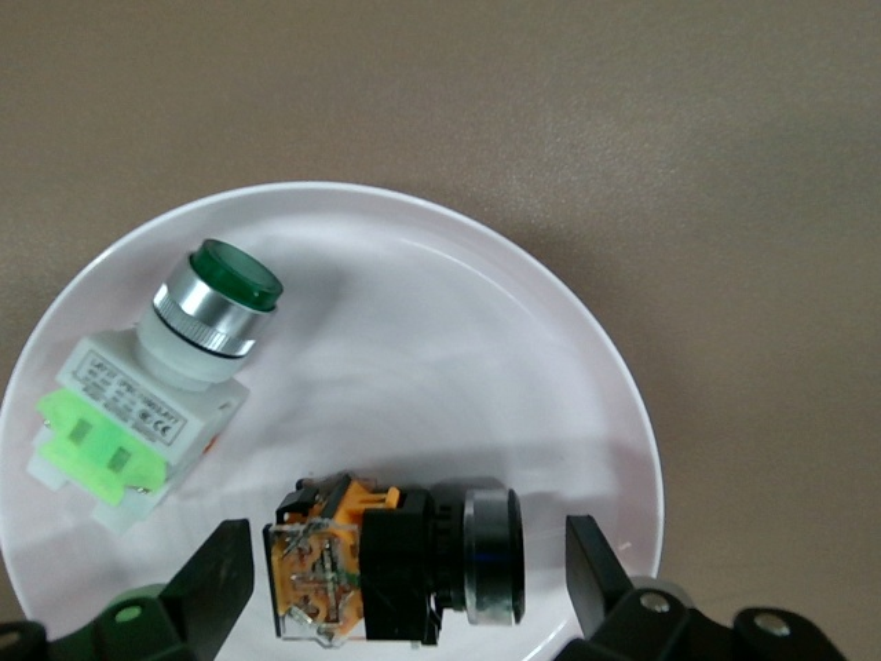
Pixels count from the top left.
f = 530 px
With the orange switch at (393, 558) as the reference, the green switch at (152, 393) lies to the left in the picture.
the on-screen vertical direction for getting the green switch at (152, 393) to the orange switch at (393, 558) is down
